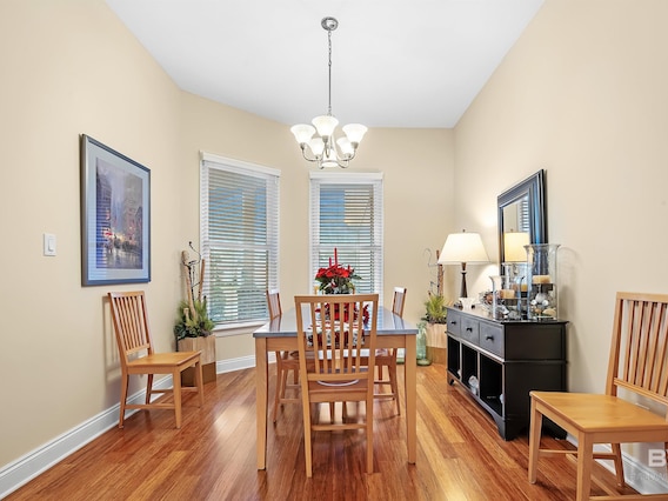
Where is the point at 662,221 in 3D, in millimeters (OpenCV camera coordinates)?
(1487, -130, 1802)

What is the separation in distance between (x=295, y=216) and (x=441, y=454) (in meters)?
3.37

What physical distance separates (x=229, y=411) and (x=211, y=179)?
8.20ft

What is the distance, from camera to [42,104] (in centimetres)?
238

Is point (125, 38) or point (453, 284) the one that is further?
point (453, 284)

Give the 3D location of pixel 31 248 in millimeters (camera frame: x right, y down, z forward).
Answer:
(-1632, -9, 2294)

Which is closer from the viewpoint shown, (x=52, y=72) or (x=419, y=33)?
(x=52, y=72)

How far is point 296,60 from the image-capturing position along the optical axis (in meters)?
3.66

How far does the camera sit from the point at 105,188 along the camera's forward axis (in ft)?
9.70

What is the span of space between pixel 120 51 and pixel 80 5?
47 cm

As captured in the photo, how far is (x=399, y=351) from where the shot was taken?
4.82 m

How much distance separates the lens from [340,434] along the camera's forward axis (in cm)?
269

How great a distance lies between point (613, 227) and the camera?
2.15 metres

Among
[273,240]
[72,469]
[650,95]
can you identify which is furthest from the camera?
[273,240]

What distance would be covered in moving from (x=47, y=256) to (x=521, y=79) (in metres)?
3.51

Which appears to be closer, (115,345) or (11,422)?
(11,422)

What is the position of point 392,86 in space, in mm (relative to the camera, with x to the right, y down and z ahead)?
(590, -1650, 4120)

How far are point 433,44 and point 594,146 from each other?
1663 millimetres

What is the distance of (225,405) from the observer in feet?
11.0

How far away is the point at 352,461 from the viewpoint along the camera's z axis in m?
2.30

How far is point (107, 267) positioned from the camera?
2.98 metres

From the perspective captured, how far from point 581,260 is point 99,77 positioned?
11.2ft

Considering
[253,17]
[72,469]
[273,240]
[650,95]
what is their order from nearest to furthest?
[650,95] < [72,469] < [253,17] < [273,240]
